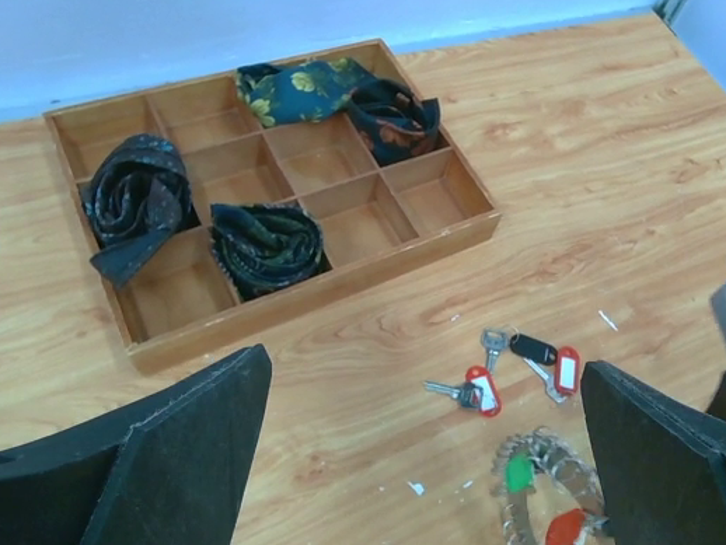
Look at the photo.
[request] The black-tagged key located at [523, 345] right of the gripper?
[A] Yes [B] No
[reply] [A]
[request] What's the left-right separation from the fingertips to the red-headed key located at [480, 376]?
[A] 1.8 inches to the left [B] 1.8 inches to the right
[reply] [B]
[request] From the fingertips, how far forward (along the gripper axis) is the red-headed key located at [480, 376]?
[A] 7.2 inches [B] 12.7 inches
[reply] [A]
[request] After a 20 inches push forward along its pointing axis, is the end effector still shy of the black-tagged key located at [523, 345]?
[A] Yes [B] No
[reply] [B]
